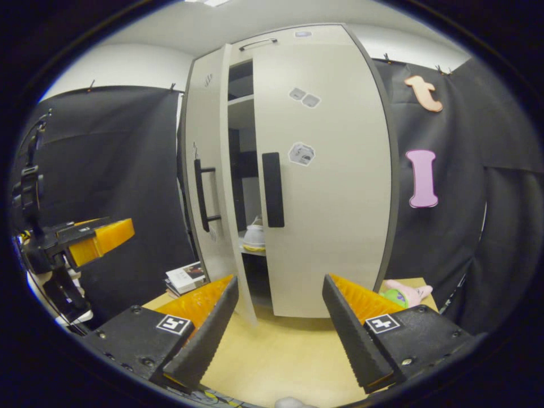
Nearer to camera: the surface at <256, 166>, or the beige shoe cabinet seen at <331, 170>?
The beige shoe cabinet seen at <331, 170>.
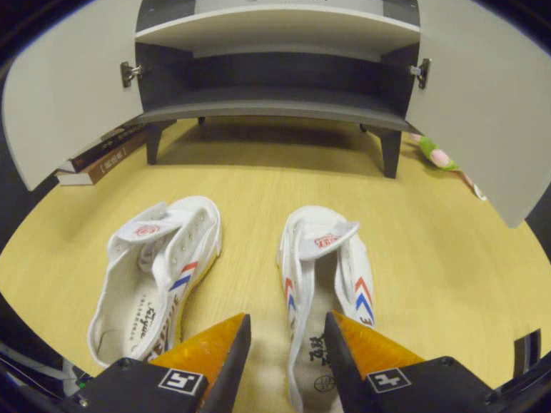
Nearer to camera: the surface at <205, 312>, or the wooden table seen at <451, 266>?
The surface at <205, 312>.
